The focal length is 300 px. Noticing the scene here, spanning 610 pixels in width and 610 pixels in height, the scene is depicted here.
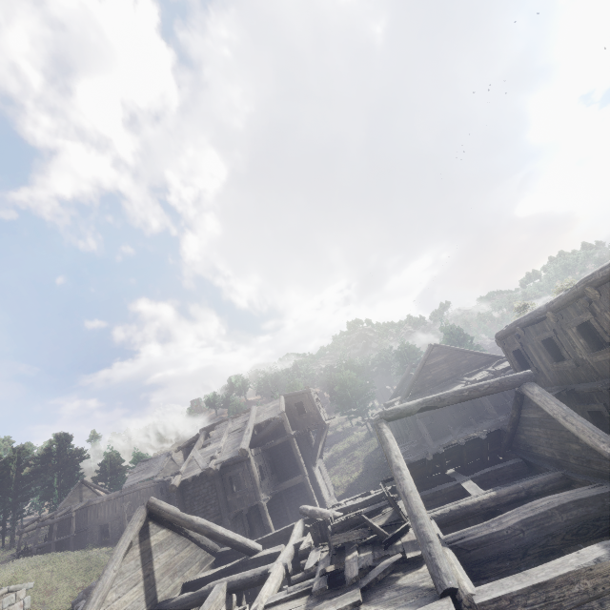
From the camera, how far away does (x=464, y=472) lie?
43.1 ft

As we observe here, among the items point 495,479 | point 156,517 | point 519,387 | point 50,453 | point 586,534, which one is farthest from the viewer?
point 50,453

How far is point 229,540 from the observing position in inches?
455

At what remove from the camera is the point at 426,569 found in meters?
6.79

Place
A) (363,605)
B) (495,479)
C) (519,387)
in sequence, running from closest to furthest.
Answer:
(363,605)
(519,387)
(495,479)

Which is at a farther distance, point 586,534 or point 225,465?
point 225,465

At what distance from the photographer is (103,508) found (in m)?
40.2

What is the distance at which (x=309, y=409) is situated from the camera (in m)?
24.5

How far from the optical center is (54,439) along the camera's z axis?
5609 cm

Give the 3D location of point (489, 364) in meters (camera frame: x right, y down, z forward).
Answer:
(14.13, 4.56, 23.36)

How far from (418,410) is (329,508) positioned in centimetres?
760

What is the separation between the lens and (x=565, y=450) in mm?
8617

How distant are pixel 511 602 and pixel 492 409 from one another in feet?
57.3

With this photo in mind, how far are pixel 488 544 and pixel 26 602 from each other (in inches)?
791

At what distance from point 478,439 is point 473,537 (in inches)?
226

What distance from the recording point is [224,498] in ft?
61.5

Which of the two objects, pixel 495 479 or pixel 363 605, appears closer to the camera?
pixel 363 605

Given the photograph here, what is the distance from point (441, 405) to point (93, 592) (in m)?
11.6

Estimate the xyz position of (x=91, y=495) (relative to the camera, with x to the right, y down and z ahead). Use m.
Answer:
(-33.13, 29.57, 47.44)

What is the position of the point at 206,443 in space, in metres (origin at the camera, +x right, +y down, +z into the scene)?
(-7.38, 10.37, 22.81)

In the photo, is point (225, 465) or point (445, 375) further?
point (445, 375)

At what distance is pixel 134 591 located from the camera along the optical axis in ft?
31.9

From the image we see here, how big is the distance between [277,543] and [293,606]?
7.25 meters
